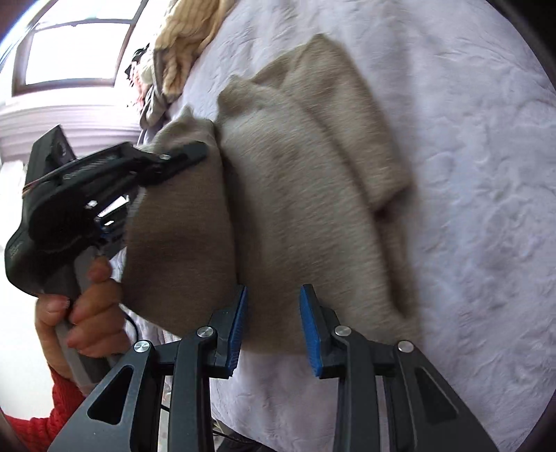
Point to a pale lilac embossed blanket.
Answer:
[469,174]

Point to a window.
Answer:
(72, 51)

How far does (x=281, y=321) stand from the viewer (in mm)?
134

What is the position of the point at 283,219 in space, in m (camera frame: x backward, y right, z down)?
(-0.132, 0.006, -0.011)

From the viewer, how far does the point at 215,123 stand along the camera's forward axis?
0.197 m

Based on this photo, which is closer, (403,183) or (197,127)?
(403,183)

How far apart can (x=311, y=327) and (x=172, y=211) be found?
4.26 inches

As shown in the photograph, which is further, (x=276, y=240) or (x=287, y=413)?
(x=287, y=413)

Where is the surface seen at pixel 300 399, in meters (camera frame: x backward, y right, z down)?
(-0.147, 0.024, 0.143)

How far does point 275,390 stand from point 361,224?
18.0 centimetres

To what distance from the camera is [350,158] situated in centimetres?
11.0

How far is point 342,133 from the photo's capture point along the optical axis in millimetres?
117

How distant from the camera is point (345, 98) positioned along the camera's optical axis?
116 mm

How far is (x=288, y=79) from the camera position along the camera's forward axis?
143 millimetres

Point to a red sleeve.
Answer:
(65, 401)

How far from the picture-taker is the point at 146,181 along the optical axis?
11.9 centimetres

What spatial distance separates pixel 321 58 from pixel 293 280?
0.565 feet

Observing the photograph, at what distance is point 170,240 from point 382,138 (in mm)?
147

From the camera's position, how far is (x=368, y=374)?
0.172ft

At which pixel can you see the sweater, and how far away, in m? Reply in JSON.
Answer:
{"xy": [295, 208], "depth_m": 0.126}

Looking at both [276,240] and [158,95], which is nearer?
[276,240]
